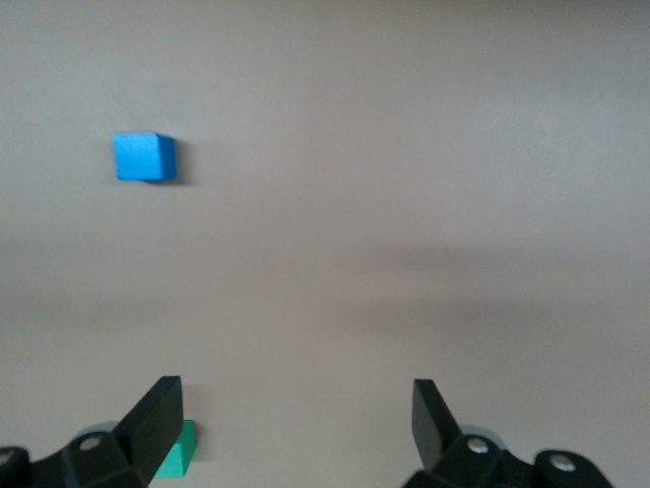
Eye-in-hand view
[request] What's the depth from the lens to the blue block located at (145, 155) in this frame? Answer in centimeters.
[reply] About 42.1 centimeters.
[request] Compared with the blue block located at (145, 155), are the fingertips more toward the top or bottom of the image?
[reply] The fingertips are closer to the bottom edge than the blue block located at (145, 155).
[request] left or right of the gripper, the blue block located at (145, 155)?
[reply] The blue block located at (145, 155)? left.
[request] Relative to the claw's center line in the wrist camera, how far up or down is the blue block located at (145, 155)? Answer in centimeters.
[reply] Offset is 12.6 centimeters up.
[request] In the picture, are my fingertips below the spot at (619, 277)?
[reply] Yes.
